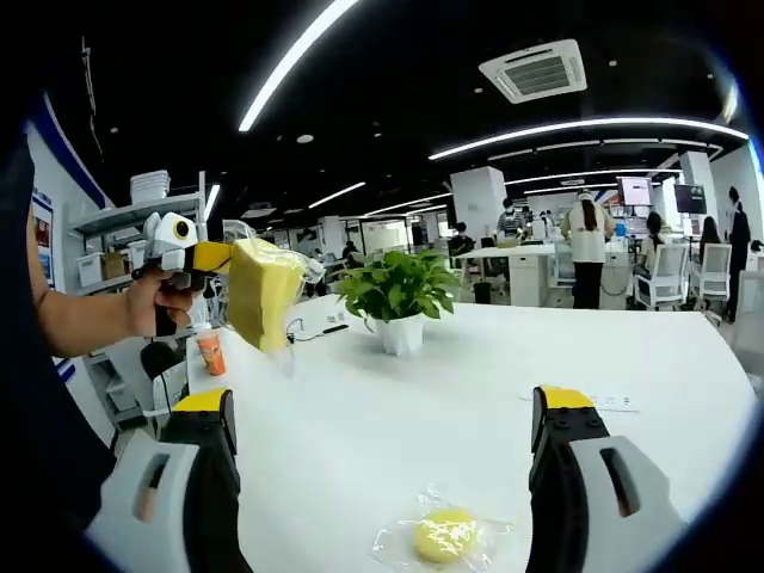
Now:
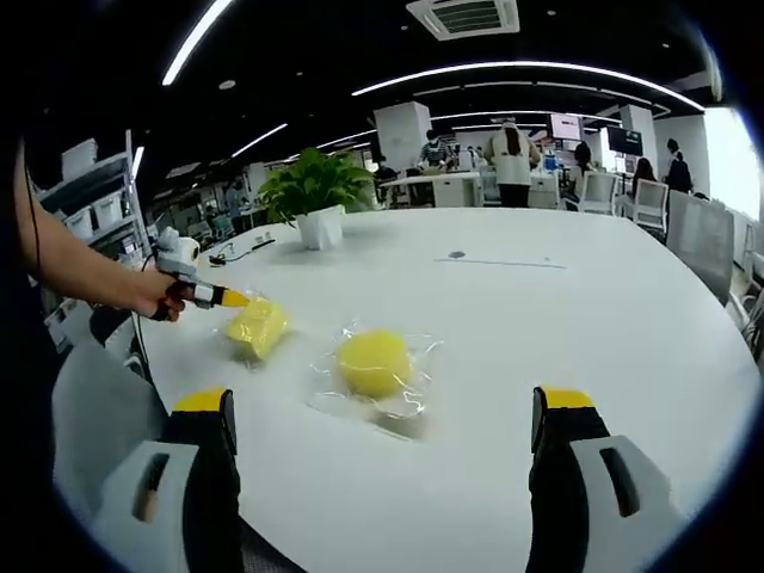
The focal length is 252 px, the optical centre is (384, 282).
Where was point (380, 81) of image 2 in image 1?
[456, 145]
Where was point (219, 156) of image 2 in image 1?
[295, 206]
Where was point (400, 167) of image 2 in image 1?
[475, 236]
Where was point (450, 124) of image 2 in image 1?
[523, 188]
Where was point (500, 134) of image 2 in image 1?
[577, 207]
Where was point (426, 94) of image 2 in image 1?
[500, 159]
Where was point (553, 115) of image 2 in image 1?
[623, 177]
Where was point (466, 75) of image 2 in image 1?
[537, 138]
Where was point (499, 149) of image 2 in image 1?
[576, 224]
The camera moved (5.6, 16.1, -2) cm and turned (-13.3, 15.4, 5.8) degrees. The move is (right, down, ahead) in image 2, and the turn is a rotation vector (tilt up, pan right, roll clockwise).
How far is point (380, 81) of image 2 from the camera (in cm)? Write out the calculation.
In image 1: (456, 145)
Lens distortion: too large to triangulate
Estimated depth: about 326.8 cm
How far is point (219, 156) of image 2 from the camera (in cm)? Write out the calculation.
In image 1: (295, 206)
Lens distortion: too large to triangulate
Estimated depth: about 470.8 cm
